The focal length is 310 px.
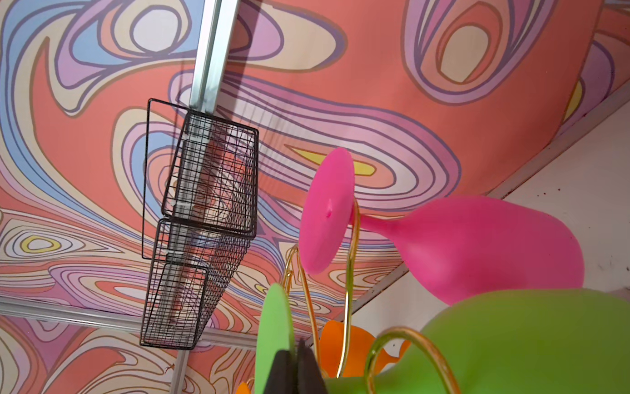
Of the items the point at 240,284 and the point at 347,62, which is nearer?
the point at 347,62

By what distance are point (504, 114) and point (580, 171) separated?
0.342 feet

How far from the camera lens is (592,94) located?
1.327ft

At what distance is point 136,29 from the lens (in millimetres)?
330

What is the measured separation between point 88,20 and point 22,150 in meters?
0.28

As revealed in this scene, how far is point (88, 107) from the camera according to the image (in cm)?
40.0

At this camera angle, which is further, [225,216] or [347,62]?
[225,216]

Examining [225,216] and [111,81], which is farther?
[225,216]

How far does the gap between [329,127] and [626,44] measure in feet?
1.09

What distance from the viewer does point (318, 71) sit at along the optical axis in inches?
14.75

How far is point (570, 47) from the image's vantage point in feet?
1.19

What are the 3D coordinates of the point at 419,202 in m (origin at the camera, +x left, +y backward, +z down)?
(-0.178, -0.550, 0.009)

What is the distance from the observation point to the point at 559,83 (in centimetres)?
39.4

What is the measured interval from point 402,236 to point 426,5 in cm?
24.7

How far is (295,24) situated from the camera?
33.4cm

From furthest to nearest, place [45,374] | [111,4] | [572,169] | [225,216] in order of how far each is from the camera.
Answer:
[45,374] > [225,216] > [572,169] > [111,4]

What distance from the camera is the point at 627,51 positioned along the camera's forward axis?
0.37m

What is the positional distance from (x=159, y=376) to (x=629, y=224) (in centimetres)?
102.1

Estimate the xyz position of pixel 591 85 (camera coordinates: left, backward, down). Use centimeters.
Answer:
(-33.1, -39.7, -12.6)

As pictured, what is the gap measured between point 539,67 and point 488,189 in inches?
7.67

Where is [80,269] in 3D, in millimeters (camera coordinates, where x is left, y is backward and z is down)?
(574, -701, 166)

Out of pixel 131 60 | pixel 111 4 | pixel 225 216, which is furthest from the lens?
pixel 225 216

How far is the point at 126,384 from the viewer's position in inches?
31.55
